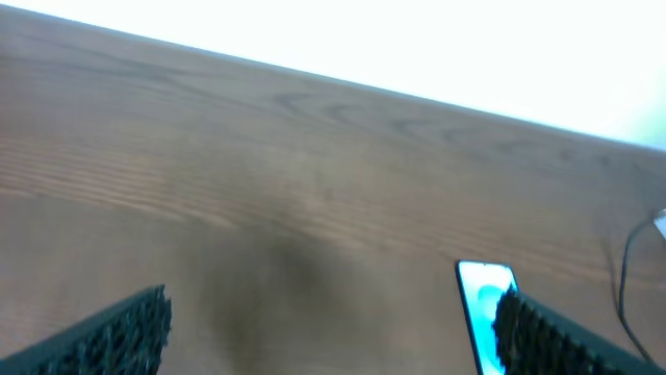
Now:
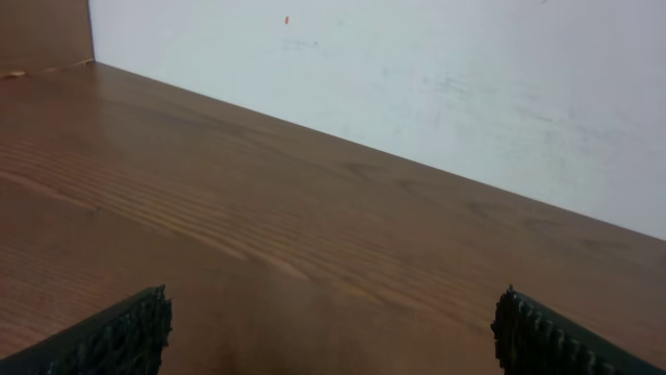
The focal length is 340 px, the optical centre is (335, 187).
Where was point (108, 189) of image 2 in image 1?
[42, 172]
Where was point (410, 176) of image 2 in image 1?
[340, 100]
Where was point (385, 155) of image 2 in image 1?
[317, 78]
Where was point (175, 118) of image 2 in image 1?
[89, 69]
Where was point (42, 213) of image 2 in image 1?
out of view
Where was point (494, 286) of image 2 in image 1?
[404, 206]
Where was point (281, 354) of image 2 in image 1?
[222, 296]
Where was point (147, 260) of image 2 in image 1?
[98, 238]
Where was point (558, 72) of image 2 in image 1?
out of view
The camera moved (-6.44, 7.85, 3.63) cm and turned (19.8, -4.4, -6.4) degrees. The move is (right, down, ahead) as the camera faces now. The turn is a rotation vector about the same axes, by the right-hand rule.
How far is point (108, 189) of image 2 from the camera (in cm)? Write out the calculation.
In image 1: (42, 172)
Lens distortion: small
Corrected for the turn = (42, 172) rotated by (-19.8, 4.4, 6.4) degrees = (74, 259)
Shift in y = 259 - 189 = 70 px
Pixels from centre = 259 - 187 = 72 px
Depth = (focal length · move down - pixels from centre · move ahead) / shift = (340 · 7.85 - 72 · 3.63) / 70 = (2669 - 261.36) / 70 = 2407.64 / 70 = 34.4 cm
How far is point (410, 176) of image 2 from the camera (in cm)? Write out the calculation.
In image 1: (340, 100)
Lens distortion: small
Corrected for the turn = (340, 100) rotated by (-19.8, 4.4, 6.4) degrees = (369, 222)
Shift in y = 222 - 176 = 46 px
Pixels from centre = 222 - 187 = 35 px
Depth = (focal length · move down - pixels from centre · move ahead) / shift = (340 · 7.85 - 35 · 3.63) / 46 = (2669 - 127.05) / 46 = 2541.95 / 46 = 55.3 cm
